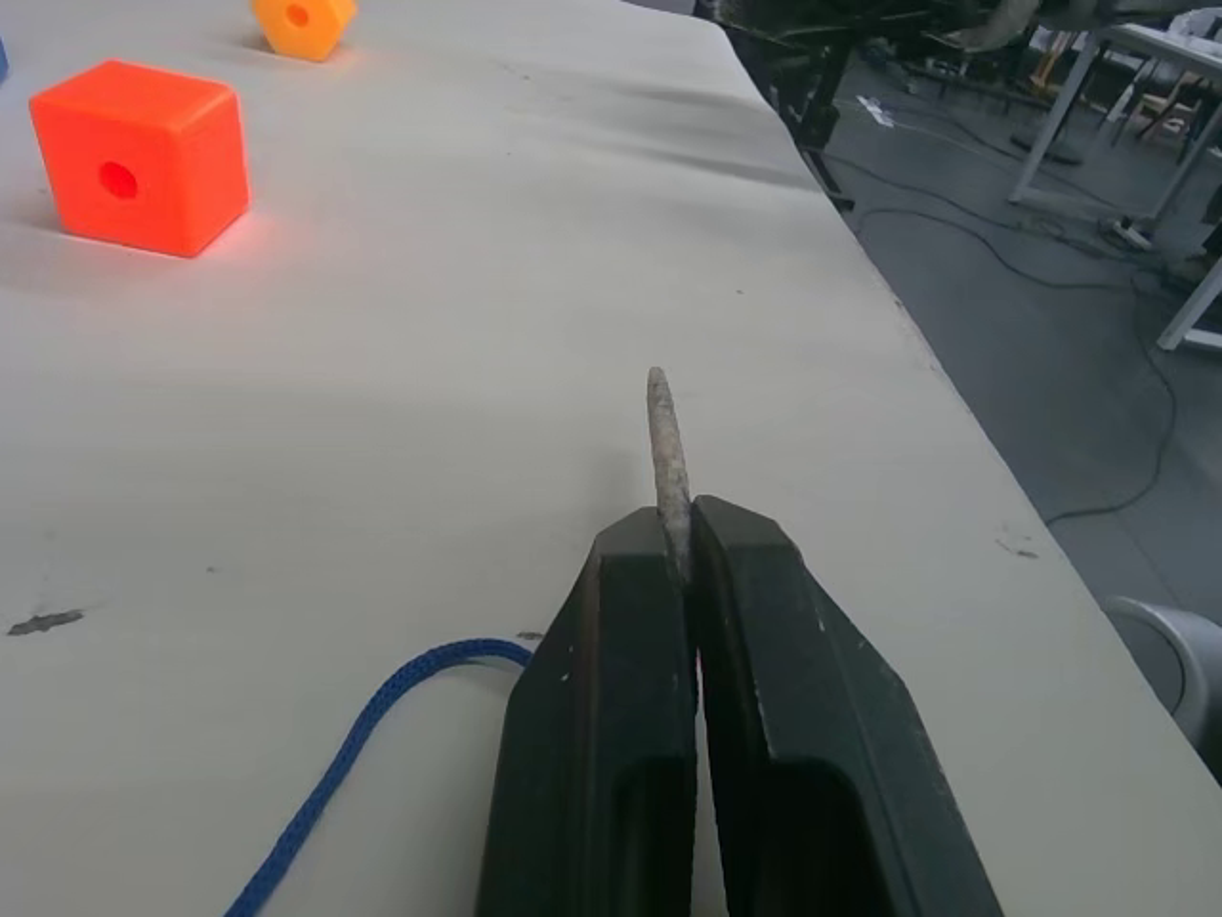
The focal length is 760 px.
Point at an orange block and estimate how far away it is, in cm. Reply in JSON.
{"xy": [142, 142], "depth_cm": 14.6}
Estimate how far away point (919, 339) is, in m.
0.204
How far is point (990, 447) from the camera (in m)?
0.168
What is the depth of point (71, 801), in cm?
7.9
